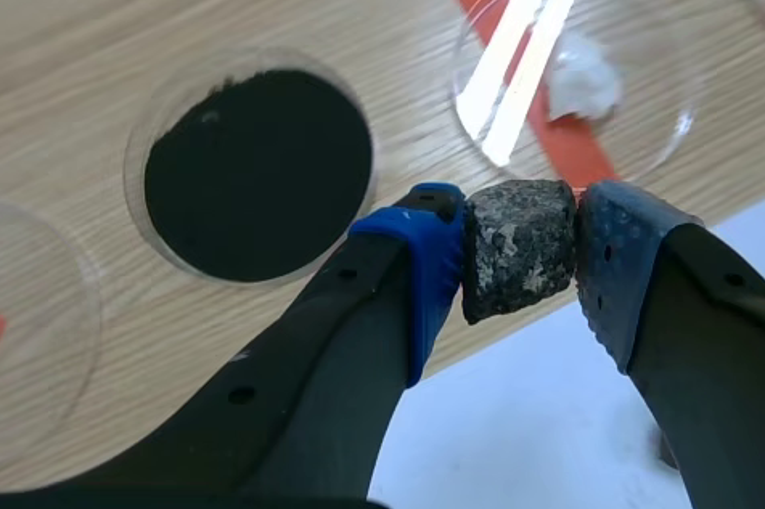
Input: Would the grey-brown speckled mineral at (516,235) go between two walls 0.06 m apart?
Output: yes
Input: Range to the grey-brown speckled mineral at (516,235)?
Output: The camera is 0.137 m from the grey-brown speckled mineral at (516,235).
